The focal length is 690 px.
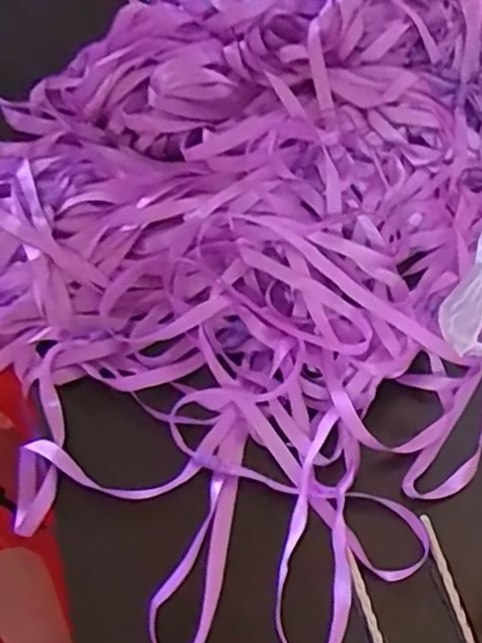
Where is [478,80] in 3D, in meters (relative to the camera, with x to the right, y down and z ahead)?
(0.181, -0.178, 0.537)

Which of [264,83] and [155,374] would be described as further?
[264,83]

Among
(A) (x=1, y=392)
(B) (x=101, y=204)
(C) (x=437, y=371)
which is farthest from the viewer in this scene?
(A) (x=1, y=392)

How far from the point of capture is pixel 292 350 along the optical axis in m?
0.43

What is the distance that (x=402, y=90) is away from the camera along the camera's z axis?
506mm

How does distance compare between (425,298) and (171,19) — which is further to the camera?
(171,19)

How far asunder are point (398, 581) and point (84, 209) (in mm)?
312

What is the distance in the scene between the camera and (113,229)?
49.3cm

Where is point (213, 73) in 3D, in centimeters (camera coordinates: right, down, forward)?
(-1.2, -15.8, 50.7)

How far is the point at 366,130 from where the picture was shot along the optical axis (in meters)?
0.51

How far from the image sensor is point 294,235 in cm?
45.3

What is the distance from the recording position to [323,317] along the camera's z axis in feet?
1.46

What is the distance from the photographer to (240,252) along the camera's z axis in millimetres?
458

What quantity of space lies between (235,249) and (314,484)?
159 millimetres

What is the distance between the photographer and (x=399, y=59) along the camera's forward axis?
0.53m

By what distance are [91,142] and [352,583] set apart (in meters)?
0.37

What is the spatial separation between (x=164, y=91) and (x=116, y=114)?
47mm

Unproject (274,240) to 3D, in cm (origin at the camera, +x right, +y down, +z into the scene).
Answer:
(2.5, -4.8, 45.9)

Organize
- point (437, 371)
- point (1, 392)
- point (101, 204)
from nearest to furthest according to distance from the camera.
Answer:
point (437, 371)
point (101, 204)
point (1, 392)

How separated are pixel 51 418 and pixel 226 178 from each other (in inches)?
7.43

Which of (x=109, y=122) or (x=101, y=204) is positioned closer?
(x=101, y=204)

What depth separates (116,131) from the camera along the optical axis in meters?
0.56

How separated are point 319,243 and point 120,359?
0.485ft
